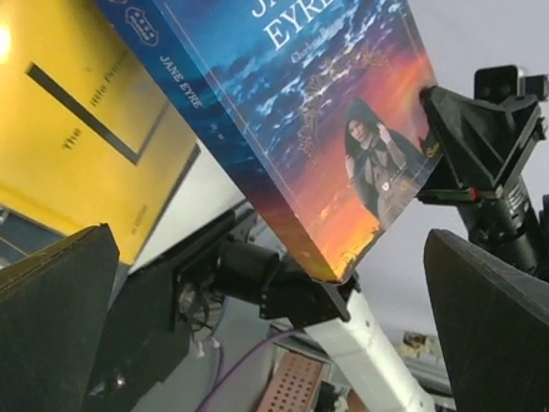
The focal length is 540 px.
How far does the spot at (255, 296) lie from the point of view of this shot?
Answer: 57.6 cm
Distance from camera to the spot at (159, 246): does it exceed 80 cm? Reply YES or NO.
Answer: NO
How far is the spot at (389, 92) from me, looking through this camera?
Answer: 32.0 cm
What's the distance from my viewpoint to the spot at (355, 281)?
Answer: 57.7 cm
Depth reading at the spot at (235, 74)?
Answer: 24.8 cm
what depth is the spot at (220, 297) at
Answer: 62.9 cm
